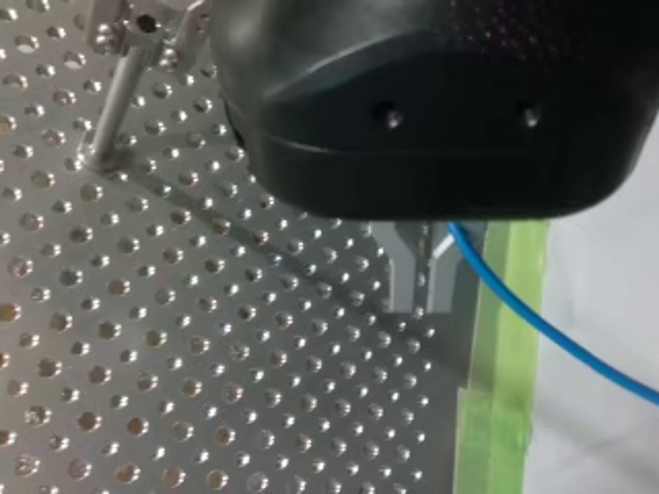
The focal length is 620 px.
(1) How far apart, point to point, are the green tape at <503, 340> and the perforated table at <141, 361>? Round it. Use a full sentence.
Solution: The 3D distance between the green tape at <503, 340> and the perforated table at <141, 361> comes to 8 inches.
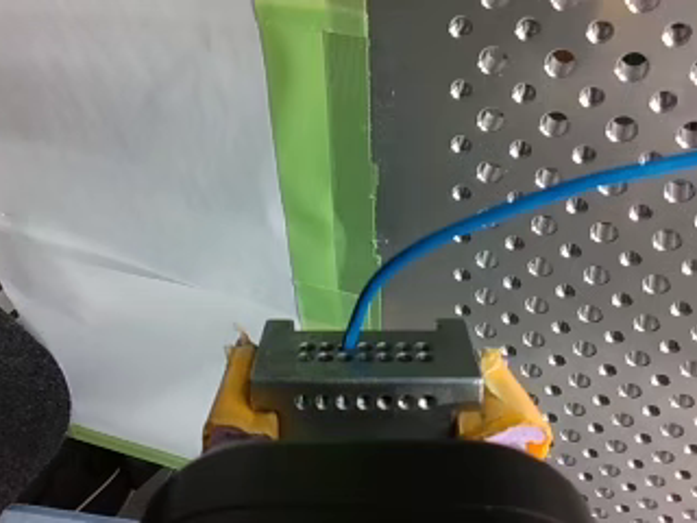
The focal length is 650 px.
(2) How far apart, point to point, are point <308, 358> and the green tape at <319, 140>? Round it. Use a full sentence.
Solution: The 3D distance between point <308, 358> and the green tape at <319, 140> comes to 6 inches.
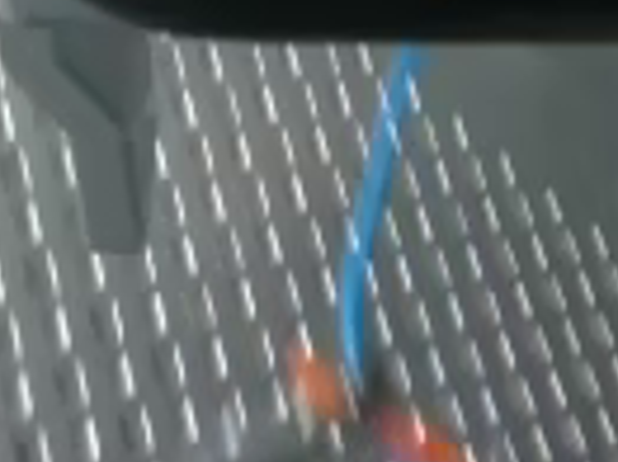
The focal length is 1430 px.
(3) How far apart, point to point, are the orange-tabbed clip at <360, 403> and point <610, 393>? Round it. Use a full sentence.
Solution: The 3D distance between the orange-tabbed clip at <360, 403> and point <610, 393> comes to 4 inches.
